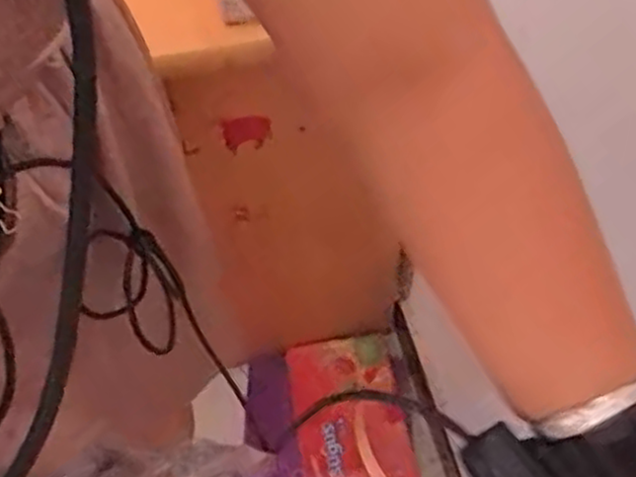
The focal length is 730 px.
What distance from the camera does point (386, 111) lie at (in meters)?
0.329

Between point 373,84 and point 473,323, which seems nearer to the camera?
point 373,84

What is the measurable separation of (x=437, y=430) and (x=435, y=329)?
157 mm

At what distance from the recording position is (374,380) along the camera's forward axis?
3.936 feet

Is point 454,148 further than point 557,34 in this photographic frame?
No

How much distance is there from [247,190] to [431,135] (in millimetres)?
604

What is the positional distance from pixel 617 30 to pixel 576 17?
3.1cm

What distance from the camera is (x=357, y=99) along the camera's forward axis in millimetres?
329

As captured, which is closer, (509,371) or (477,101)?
(477,101)

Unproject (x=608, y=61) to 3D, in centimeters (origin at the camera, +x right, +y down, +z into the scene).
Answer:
(17.8, -10.8, 43.9)

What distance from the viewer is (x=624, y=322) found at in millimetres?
328

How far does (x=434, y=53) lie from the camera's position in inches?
12.17

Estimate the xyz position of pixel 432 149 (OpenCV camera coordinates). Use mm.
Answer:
(53, -41, 332)

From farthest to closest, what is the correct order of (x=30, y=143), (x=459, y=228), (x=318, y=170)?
1. (x=318, y=170)
2. (x=30, y=143)
3. (x=459, y=228)

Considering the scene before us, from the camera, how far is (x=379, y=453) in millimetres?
1143

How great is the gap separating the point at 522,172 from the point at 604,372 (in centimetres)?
9.9

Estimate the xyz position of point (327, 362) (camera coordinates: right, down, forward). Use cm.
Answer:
(1.7, 20.9, 122.5)

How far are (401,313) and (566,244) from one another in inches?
35.34

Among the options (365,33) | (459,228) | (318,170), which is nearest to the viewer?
(365,33)

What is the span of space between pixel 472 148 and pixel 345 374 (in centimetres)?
92.5

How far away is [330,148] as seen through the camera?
874mm

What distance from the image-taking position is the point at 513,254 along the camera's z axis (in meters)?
0.337

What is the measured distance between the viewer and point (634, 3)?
391 mm
